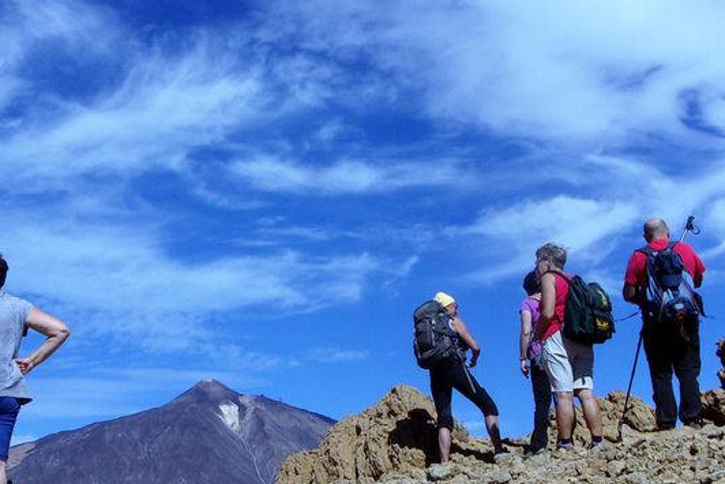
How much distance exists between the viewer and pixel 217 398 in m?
34.2

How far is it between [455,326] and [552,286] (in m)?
1.34

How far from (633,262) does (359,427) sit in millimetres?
4218

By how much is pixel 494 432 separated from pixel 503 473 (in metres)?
1.88

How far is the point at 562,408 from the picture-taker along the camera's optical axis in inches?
340

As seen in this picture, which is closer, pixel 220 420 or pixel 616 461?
pixel 616 461

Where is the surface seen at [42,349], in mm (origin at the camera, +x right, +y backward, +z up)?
(-2892, -8083, -981)

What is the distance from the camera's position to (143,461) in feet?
98.8

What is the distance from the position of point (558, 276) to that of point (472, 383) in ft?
5.08

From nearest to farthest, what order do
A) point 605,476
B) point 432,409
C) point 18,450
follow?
point 605,476, point 432,409, point 18,450

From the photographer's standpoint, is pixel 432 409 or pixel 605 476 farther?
pixel 432 409

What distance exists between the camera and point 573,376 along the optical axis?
8776 millimetres

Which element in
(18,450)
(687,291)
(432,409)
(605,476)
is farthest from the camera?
(18,450)

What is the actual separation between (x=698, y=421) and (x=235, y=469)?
939 inches

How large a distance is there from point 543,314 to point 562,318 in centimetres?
25

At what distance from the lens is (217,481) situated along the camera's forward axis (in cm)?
2958

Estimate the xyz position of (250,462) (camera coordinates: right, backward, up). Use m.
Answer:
(-4.03, -31.48, -7.97)

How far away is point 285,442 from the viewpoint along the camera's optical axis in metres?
33.0

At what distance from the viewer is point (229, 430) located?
108 ft

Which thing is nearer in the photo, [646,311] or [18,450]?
[646,311]

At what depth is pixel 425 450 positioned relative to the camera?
400 inches

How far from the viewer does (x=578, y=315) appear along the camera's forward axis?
8676mm

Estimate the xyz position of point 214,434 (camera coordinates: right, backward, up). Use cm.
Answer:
(-528, -3146, -691)
